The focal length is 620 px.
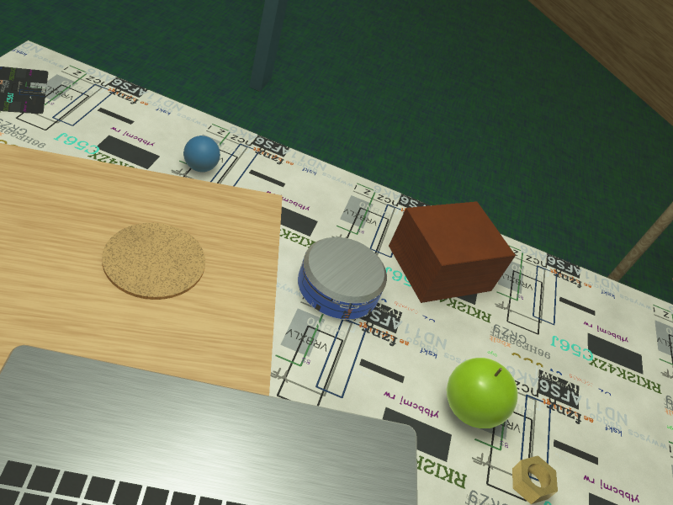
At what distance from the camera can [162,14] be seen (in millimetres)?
2187

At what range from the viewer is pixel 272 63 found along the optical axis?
2010mm

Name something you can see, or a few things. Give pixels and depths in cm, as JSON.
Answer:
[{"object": "ball", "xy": [201, 153], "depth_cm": 66.8}, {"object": "nut", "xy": [527, 486], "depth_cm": 51.4}, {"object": "box", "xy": [450, 251], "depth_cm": 62.2}, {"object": "can", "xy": [341, 278], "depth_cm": 59.4}]

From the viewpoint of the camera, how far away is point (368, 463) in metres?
0.494

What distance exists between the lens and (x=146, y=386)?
0.490 m

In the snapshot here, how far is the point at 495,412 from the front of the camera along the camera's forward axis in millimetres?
524

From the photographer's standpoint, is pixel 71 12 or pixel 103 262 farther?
pixel 71 12

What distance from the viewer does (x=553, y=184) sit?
2.092m

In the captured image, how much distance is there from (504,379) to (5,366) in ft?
1.315

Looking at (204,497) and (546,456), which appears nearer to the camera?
(204,497)

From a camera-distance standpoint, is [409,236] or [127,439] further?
[409,236]

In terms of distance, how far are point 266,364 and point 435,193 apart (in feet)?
4.652

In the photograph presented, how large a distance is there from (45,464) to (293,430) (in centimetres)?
18.0

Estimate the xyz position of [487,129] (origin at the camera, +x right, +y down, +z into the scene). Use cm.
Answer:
(54.2, -44.3, 223.0)

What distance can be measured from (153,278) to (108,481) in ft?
0.641

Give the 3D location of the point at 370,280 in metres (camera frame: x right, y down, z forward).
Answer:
(0.033, 0.027, 0.601)

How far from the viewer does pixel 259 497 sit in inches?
17.87

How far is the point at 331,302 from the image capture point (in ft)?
1.914
